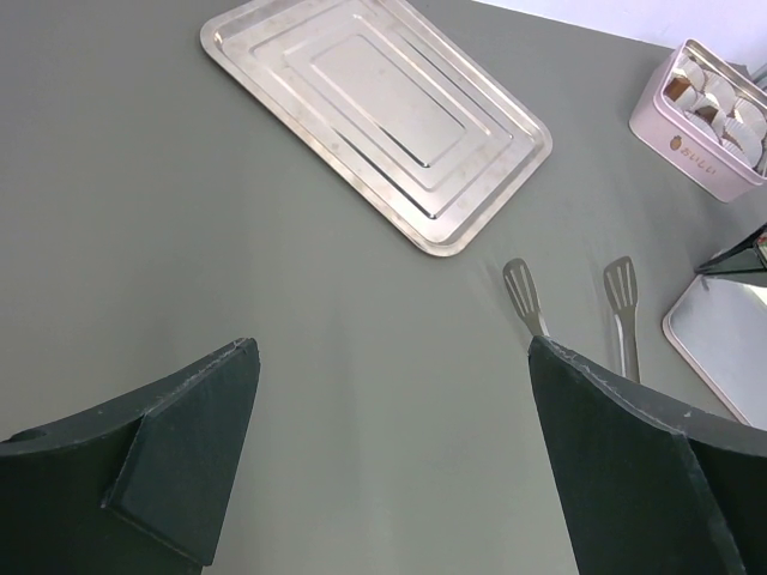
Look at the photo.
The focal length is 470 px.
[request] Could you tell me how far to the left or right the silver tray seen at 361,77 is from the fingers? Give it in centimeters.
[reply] left 3.7
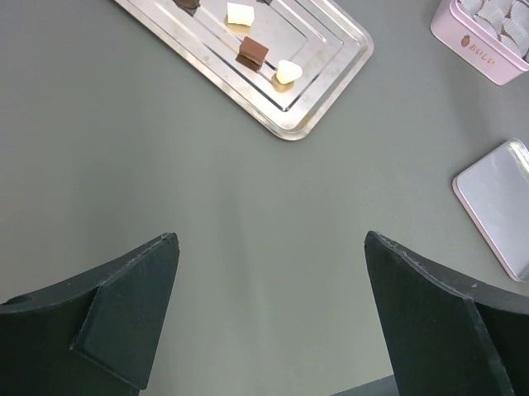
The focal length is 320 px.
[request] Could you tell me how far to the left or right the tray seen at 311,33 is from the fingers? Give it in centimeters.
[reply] right 5.9
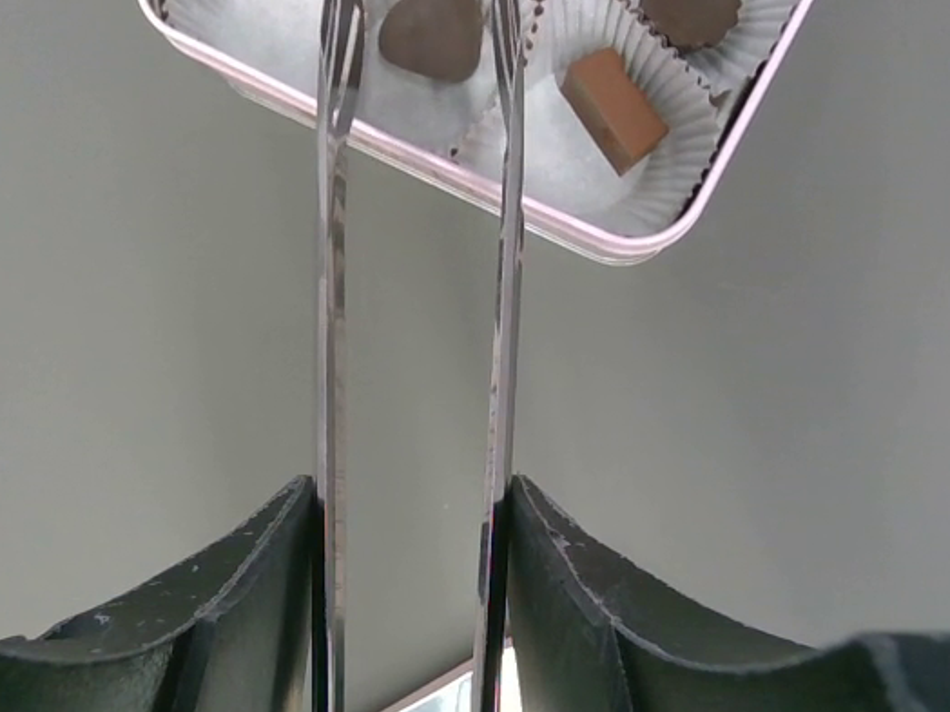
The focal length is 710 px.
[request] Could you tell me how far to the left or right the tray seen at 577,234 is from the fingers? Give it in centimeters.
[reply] right 4.6
